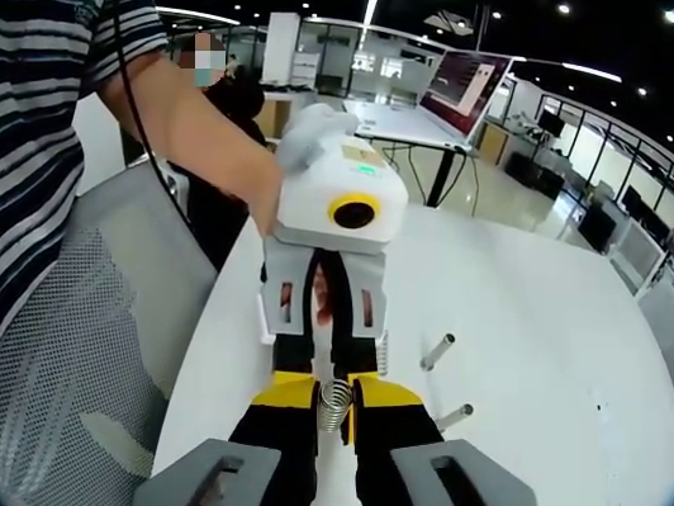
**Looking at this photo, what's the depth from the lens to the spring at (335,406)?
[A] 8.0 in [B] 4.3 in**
B

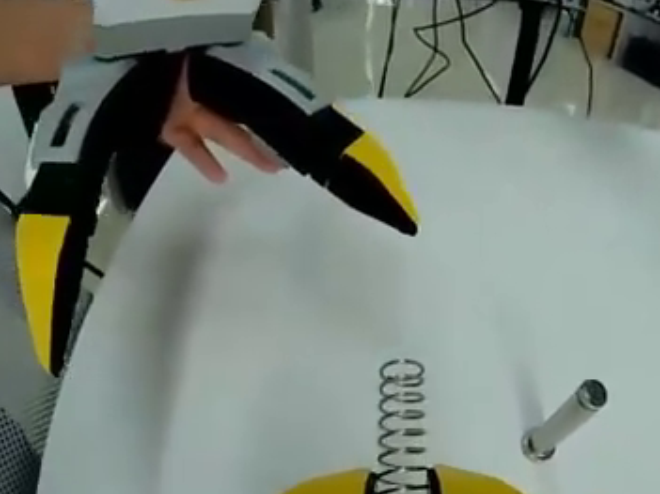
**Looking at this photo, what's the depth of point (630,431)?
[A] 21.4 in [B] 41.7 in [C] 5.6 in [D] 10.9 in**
C

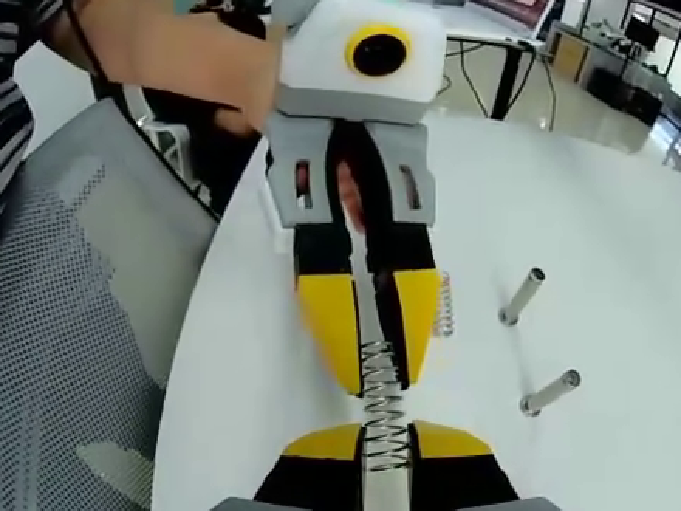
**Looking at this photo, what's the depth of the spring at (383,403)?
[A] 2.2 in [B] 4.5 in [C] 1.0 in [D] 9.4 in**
B

